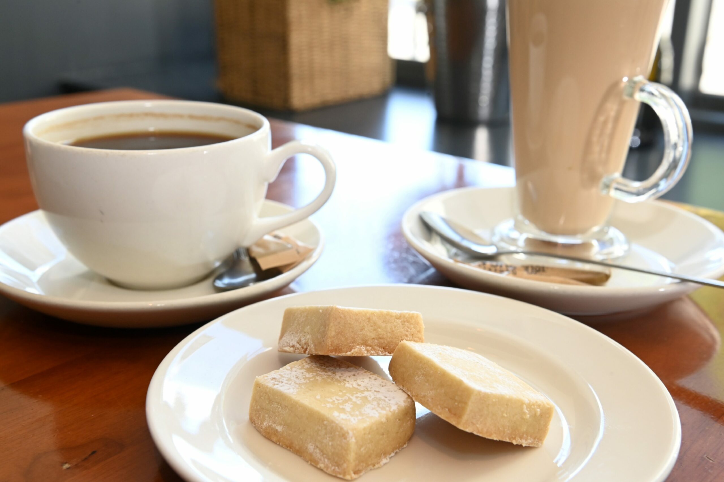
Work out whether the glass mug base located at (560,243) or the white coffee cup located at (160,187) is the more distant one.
the glass mug base
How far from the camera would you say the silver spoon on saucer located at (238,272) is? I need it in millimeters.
441 mm
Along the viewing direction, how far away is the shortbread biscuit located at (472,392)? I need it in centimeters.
33 cm
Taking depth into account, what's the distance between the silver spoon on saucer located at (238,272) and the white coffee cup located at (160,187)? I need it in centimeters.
6 cm
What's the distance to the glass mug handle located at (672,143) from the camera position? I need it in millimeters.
461 mm
